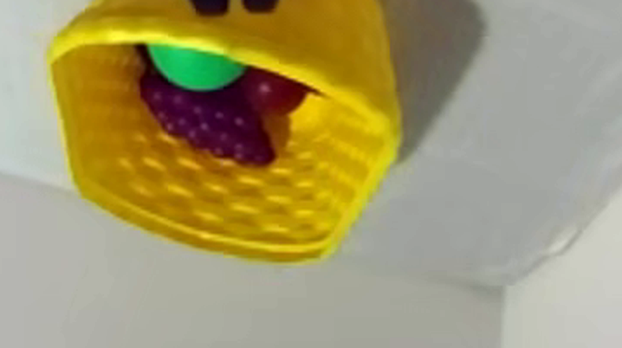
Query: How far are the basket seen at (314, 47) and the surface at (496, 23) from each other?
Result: 15.7 centimeters
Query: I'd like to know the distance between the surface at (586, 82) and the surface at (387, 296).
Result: 38.2 centimeters
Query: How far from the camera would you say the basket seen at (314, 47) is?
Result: 31.6 centimeters
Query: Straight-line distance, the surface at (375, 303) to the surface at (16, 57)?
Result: 46.2 centimeters
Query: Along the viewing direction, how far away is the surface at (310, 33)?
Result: 31.9 centimeters
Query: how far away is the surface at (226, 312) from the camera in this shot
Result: 70.3 centimeters
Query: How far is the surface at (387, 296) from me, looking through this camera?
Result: 75.4 centimeters
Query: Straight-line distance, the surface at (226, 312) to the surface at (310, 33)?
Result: 45.0 centimeters
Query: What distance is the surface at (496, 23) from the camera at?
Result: 41.2 centimeters
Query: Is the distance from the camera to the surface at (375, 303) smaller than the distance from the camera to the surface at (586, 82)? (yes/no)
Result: no
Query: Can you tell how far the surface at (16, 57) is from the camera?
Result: 50.6 centimeters
